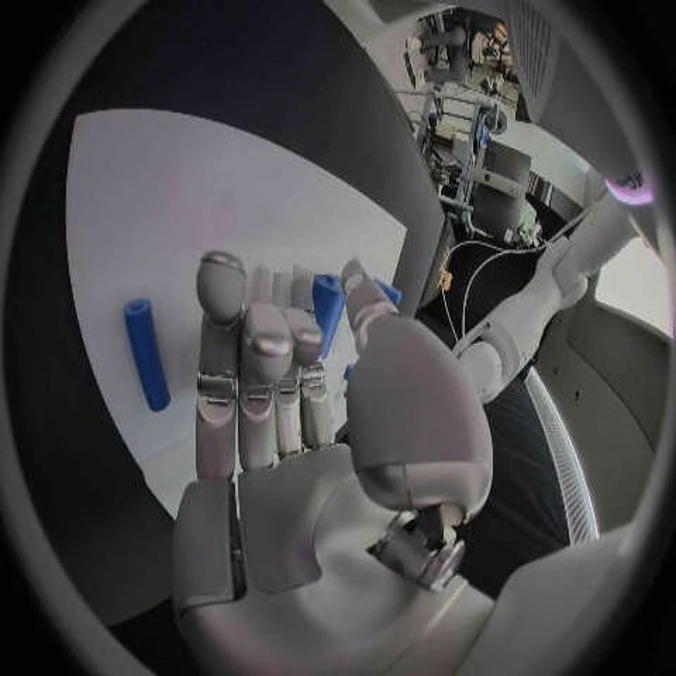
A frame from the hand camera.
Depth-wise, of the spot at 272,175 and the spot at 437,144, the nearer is the spot at 272,175.
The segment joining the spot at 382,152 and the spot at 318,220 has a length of 11.5 centimetres.
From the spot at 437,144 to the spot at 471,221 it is 50.2 centimetres.
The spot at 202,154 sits 6.6 centimetres from the camera.
